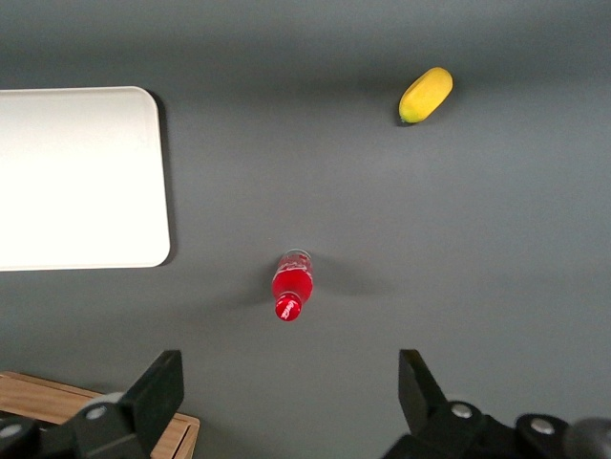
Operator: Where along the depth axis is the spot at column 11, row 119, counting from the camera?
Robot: 21.1 inches.
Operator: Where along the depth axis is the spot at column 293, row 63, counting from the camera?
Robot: 20.9 inches.
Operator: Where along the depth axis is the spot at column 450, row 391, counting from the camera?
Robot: 24.2 inches.
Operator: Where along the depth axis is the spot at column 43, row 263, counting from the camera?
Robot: 22.5 inches.
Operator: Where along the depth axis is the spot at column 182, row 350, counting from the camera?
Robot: 23.5 inches.
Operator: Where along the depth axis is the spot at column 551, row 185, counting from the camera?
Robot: 22.1 inches.
